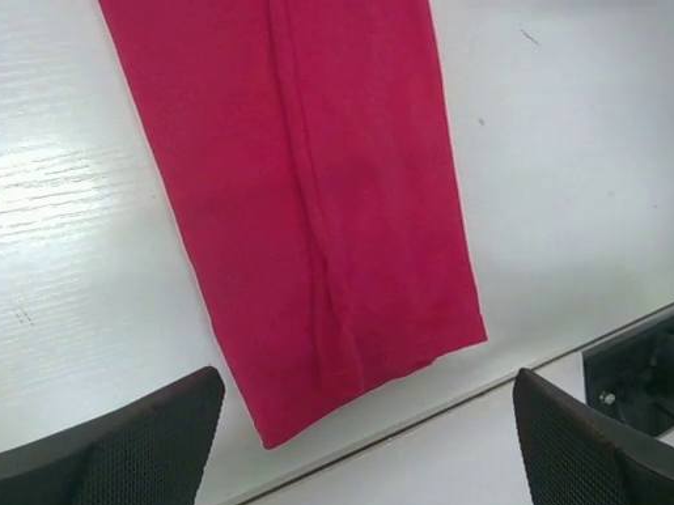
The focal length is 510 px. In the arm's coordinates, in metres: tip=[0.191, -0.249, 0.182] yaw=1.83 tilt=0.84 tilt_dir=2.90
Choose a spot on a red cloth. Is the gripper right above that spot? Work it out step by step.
Red cloth: at (293, 114)
Spot straight below the gripper: (240, 302)
Gap right in the image ~ 0.033 m
Gap up in the image ~ 0.107 m
Image right, in the arm's axes = (cos(yaw), sin(yaw)) = (cos(1.83), sin(1.83)) = (-0.256, 0.967)
Image up, in the arm's axes = (-sin(yaw), cos(yaw)) = (-0.967, -0.256)
Move = gap right * image right + gap up * image up = 0.033 * (-0.256, 0.967) + 0.107 * (-0.967, -0.256) = (-0.112, 0.005) m
Goal = tip + move = (0.191, -0.249) + (-0.112, 0.005) = (0.079, -0.244) m
Distance to move = sqrt((-0.112)**2 + 0.005**2) = 0.112 m
Lined up (within 0.02 m)? 0.112 >= 0.02, so no
